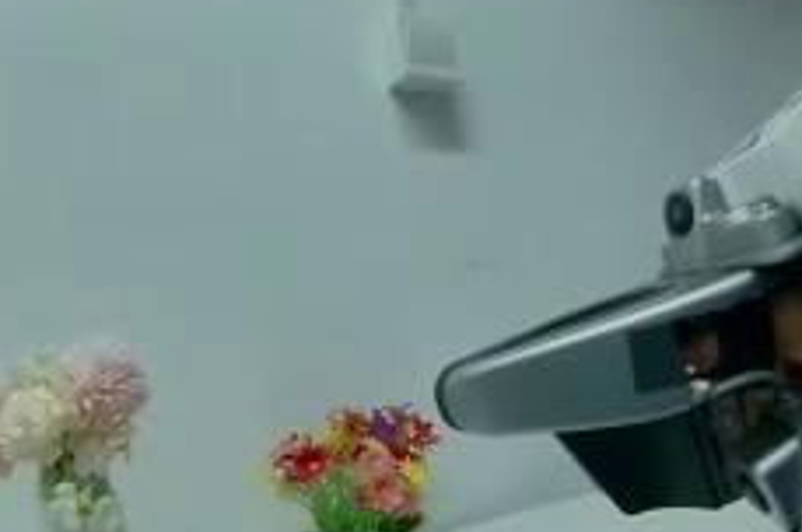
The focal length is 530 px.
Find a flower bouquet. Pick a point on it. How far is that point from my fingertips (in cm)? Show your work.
Where the fingertips would meet: pixel (388, 525), depth ~ 11.0 cm
Flower bouquet: pixel (358, 477), depth ~ 41.9 cm
Ahead = object depth - fingertip depth = 41.9 - 11.0 = 30.9 cm
Right of the fingertips ~ -0.2 cm
Down from the fingertips ~ 10.8 cm
Distance = sqrt(ahead**2 + right**2 + down**2) = sqrt(30.9**2 + (-0.2)**2 + 10.8**2) = 32.7 cm
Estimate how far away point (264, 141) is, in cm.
54.0
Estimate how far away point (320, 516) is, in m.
0.43
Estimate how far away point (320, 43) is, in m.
0.58
